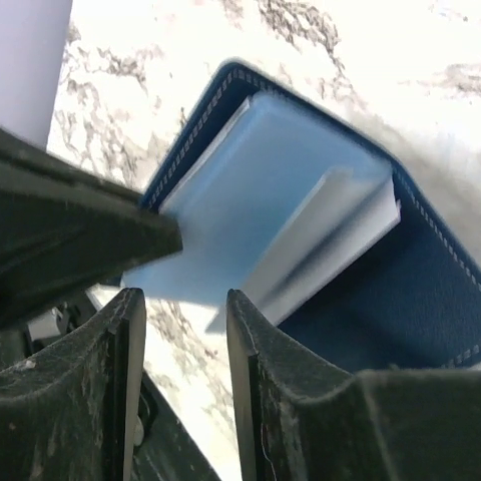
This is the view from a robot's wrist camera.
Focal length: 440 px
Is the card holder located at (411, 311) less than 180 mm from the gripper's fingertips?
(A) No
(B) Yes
B
